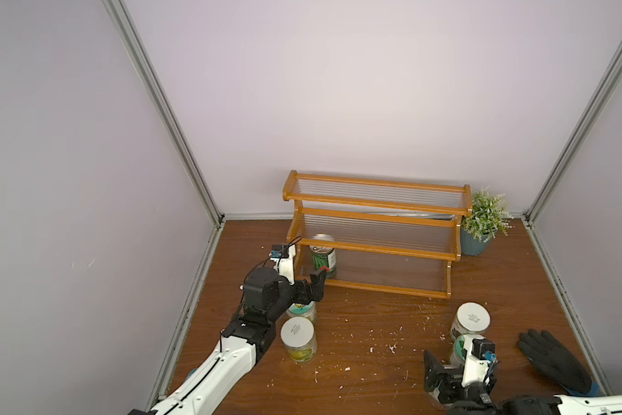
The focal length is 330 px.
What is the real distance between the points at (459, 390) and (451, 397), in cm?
2.6
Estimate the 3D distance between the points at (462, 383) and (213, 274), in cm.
84.4
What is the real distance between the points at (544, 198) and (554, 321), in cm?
43.9
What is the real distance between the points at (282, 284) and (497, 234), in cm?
67.5
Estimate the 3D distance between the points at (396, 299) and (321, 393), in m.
0.34
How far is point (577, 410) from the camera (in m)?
0.48
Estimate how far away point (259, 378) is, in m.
0.87
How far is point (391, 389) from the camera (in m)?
0.85
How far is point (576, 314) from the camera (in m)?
1.03
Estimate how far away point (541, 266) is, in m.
1.12
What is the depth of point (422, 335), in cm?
94.2
